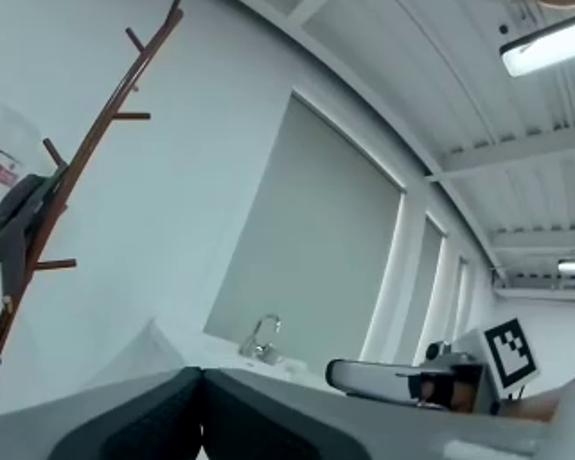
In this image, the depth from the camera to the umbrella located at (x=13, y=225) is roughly 0.33 m.
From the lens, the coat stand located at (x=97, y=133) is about 0.49 m away.
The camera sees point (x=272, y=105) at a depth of 1.62 m.
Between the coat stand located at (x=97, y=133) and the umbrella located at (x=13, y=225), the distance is 0.28 m.
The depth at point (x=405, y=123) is 2.23 m.
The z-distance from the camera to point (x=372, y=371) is 0.22 m.
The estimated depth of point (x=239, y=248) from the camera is 1.51 m.
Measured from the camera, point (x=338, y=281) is 2.07 m away.
